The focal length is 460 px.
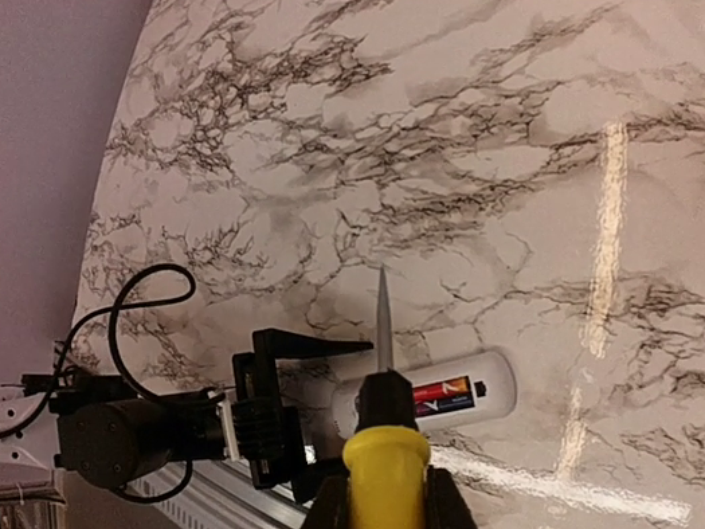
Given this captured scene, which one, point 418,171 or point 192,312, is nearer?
point 418,171

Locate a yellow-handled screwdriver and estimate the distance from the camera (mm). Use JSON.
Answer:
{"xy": [386, 475], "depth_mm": 83}

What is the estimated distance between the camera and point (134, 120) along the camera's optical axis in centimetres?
64.4

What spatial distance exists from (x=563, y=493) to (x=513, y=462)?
0.136 feet

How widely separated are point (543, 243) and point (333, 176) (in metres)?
0.191

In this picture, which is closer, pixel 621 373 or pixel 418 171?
pixel 621 373

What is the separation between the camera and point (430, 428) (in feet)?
1.037

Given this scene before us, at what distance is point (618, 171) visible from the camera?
270 millimetres

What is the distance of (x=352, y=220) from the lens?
0.385m

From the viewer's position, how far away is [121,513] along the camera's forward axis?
1.788ft

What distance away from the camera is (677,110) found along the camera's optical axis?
24.8 centimetres

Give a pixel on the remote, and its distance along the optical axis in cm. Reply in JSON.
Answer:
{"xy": [484, 383], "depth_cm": 28.8}

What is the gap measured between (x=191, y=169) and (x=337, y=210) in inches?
9.22

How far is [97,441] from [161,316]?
28.2 centimetres

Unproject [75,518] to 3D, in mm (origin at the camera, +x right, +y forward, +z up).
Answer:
(-494, 638, -449)

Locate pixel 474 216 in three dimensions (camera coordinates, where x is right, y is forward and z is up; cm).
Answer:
(8.8, 32.5, 3.4)

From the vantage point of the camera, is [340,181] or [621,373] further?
[340,181]

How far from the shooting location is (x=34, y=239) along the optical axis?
67.1 cm

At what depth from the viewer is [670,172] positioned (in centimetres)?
24.9
